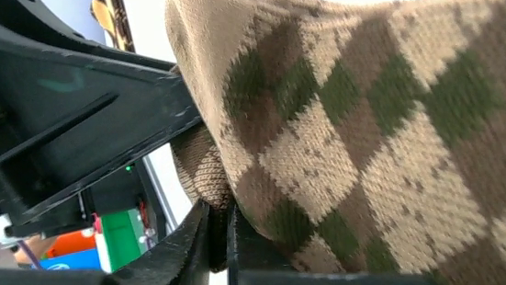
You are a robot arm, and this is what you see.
measured fingertip distance to the fabric near x=363, y=123 (mm): 84
